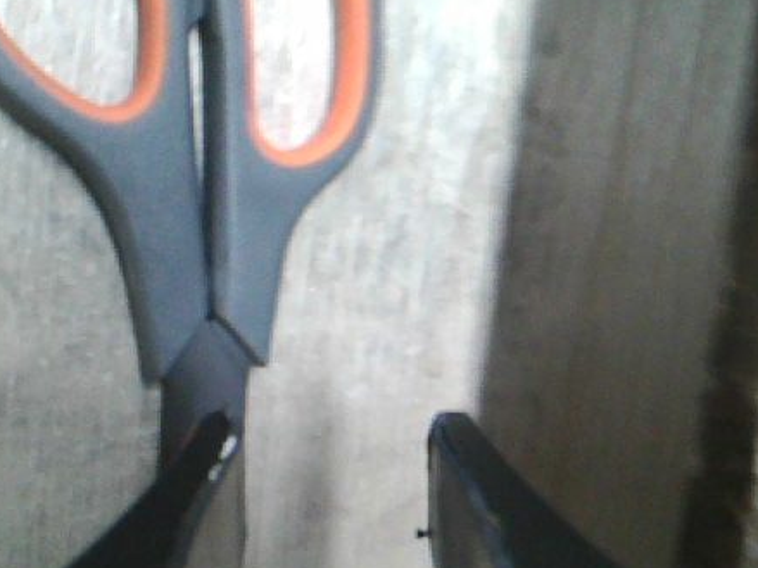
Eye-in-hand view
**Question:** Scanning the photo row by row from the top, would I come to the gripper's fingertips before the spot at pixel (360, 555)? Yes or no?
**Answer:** yes

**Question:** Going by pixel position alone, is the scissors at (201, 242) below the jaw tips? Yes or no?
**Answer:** no

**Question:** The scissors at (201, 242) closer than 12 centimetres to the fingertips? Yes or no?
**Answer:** yes

